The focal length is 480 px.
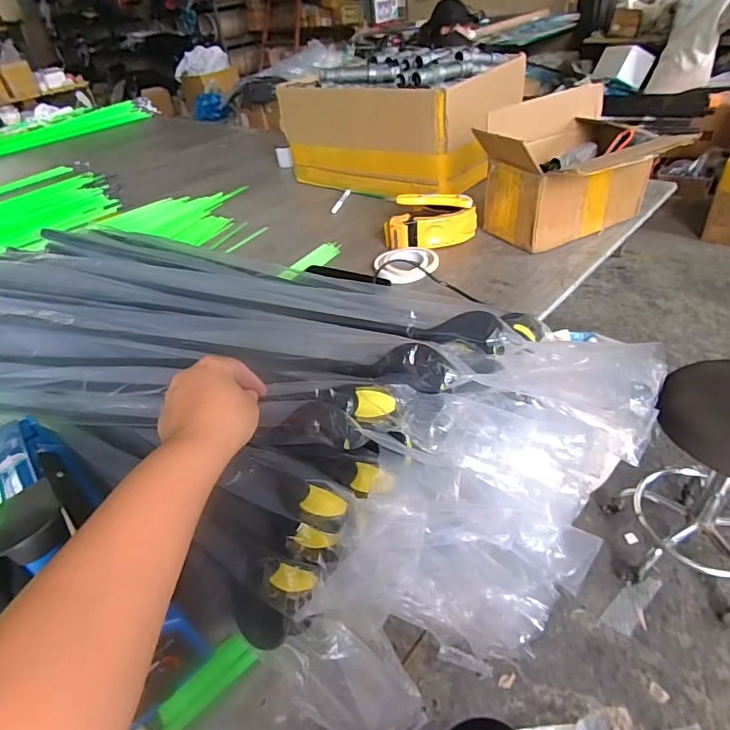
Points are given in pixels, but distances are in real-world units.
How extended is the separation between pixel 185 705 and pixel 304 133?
47.64 inches

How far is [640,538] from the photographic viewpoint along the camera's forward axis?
46.60 inches

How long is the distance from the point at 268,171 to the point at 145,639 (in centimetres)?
132.2

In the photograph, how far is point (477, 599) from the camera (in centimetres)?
35.6

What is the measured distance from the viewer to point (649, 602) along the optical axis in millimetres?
1054

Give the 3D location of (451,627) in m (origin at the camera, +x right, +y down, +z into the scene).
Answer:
(0.065, 0.195, 0.356)

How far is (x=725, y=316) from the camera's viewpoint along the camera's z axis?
5.528ft

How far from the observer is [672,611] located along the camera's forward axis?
103.5 cm

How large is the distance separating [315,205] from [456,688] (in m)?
1.10

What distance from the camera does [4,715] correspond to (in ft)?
0.58

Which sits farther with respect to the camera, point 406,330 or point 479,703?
point 479,703

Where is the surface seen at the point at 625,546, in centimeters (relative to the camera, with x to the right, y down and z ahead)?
(63.8, 44.6, 117.4)

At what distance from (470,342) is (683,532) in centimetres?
94.7

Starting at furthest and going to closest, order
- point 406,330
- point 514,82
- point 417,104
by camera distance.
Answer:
point 514,82 > point 417,104 > point 406,330

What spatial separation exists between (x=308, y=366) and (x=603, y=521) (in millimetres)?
1088

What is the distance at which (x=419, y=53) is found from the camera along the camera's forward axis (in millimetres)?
1081

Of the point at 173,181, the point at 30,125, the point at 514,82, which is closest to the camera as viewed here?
the point at 514,82

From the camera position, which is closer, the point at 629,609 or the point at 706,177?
the point at 629,609

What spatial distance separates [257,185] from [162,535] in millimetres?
1207

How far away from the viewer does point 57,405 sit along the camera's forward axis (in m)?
0.53

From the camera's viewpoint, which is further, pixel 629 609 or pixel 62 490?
pixel 629 609

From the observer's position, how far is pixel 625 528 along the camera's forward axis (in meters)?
1.21

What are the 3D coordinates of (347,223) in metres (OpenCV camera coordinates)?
(-0.037, -0.298, 1.011)
